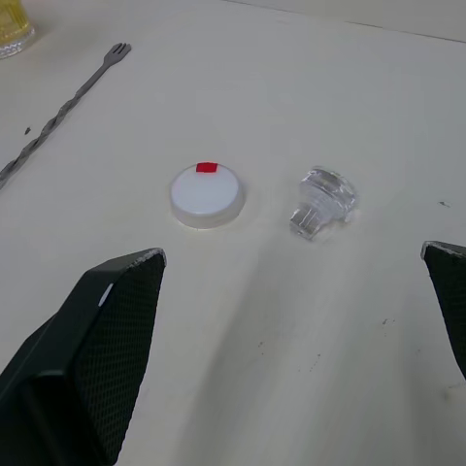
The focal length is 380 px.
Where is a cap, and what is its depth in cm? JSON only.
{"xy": [207, 192], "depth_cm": 20.8}
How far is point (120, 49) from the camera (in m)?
0.324
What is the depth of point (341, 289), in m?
0.181
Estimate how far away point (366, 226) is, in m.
0.202
